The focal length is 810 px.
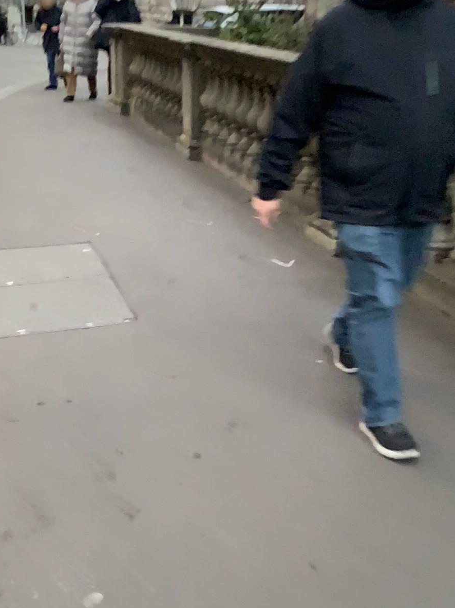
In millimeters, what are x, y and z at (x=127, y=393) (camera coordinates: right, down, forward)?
(-371, 330, 3051)

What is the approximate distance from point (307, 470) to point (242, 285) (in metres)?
1.75

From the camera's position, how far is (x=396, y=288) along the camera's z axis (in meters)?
2.80

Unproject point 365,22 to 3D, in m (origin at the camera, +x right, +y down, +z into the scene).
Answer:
(0.44, -0.89, 2.54)

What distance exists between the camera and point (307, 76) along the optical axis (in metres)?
2.63

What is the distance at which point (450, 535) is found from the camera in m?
2.24

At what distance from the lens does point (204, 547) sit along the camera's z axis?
2207mm

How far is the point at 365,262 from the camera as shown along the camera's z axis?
2674 millimetres

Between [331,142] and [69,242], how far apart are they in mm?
2594

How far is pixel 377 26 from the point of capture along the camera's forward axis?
254cm

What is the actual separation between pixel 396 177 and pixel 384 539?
1.11m

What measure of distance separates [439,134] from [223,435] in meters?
1.22

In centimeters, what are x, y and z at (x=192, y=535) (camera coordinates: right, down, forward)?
(-9, 63, 225)

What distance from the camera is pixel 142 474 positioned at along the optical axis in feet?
8.33

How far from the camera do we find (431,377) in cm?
320

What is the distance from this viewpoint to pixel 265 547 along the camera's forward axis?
2207 millimetres
